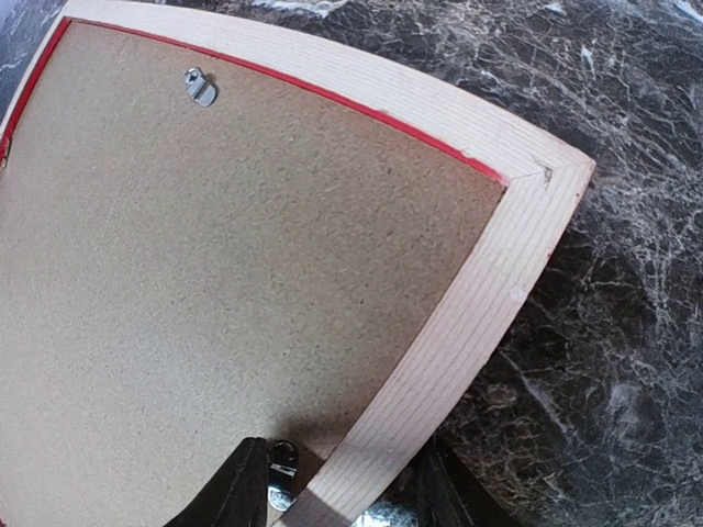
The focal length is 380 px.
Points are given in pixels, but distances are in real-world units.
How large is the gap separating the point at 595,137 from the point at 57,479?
0.274 meters

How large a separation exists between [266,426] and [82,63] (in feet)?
0.711

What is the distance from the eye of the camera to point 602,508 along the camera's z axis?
0.076m

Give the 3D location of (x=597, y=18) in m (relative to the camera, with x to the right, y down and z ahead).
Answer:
(0.086, -0.083, 0.087)

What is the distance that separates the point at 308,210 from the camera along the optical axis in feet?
0.353

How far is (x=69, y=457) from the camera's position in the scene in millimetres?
133

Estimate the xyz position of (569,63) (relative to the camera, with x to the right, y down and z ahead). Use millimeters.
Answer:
(71, -63, 91)

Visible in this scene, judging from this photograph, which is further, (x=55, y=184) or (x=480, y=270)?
(x=55, y=184)

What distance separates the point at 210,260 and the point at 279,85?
63 millimetres

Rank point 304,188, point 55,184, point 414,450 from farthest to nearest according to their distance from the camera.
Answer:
point 55,184 → point 304,188 → point 414,450

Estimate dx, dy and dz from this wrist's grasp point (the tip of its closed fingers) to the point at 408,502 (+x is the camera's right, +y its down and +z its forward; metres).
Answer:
(0.019, 0.019, 0.002)

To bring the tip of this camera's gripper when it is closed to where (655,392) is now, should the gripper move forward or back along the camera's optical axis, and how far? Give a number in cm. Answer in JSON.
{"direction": "back", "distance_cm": 1.8}

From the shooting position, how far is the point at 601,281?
0.278 ft

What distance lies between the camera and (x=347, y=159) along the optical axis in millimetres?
105

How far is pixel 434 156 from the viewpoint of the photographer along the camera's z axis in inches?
3.84

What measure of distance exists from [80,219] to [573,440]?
0.203m

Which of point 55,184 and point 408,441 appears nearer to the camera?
point 408,441

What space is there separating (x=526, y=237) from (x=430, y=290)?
28 mm

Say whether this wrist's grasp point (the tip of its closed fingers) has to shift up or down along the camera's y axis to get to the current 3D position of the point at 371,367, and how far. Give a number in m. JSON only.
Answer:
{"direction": "up", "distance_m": 0.024}

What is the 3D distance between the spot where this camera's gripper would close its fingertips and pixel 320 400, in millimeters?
17

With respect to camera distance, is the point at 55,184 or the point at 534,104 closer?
the point at 534,104

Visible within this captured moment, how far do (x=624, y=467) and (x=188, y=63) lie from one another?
20.8 cm

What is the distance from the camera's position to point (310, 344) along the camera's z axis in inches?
4.07

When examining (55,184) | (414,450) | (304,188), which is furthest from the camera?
(55,184)

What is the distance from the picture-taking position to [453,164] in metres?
0.096

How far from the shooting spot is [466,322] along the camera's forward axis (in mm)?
84

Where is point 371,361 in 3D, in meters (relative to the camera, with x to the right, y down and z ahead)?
(0.008, 0.026, 0.098)
